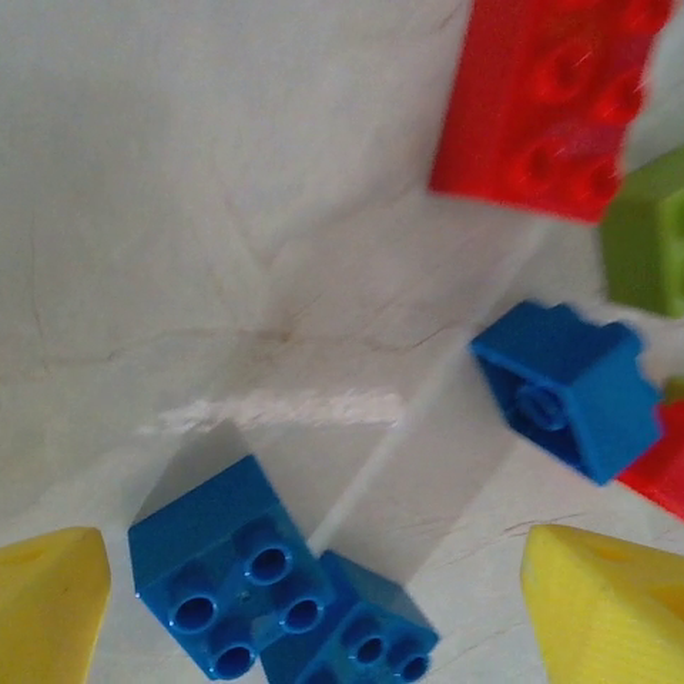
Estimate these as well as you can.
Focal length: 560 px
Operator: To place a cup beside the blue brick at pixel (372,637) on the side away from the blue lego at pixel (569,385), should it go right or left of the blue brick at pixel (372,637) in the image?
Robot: left
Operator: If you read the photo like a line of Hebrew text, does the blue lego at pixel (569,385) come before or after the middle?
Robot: before
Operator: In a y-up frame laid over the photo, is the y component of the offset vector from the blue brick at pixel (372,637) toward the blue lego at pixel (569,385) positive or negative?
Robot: positive
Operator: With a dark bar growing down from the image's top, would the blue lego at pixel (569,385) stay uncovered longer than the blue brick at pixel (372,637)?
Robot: no
